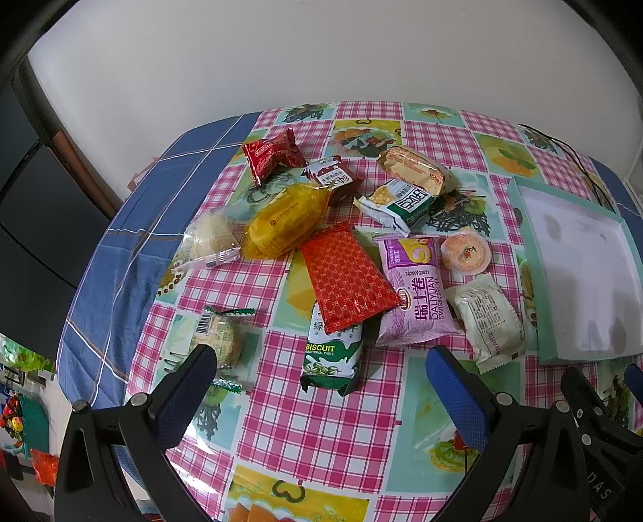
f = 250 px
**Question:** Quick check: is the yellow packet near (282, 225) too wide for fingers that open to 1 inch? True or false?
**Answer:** true

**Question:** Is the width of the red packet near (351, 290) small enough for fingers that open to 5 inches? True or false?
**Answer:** true

